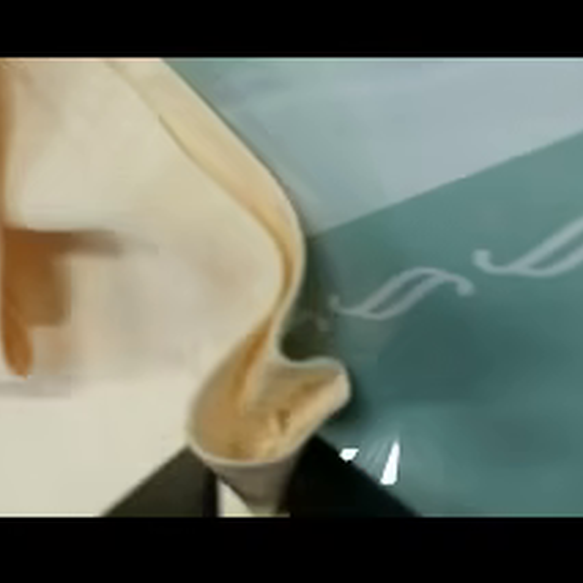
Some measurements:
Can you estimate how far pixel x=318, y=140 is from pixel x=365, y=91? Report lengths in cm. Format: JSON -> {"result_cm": 1.4}
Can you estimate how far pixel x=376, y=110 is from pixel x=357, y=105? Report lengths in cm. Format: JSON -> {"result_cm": 0.4}
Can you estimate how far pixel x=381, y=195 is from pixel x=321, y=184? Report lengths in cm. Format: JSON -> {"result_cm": 1.4}
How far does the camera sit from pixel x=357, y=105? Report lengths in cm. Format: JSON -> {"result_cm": 13.5}
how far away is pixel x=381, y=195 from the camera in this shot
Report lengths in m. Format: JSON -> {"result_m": 0.137}
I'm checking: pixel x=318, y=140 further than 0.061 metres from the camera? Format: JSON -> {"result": true}
